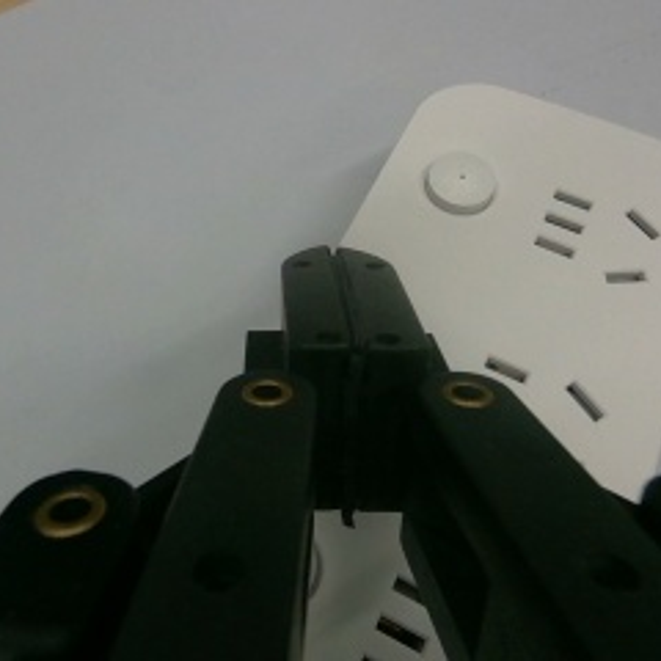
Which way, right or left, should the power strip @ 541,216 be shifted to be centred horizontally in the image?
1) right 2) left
2)
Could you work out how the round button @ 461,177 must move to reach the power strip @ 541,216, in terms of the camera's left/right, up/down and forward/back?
0.016m right / 0.009m down / 0.003m back
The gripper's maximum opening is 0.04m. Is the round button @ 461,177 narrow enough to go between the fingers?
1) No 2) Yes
2)
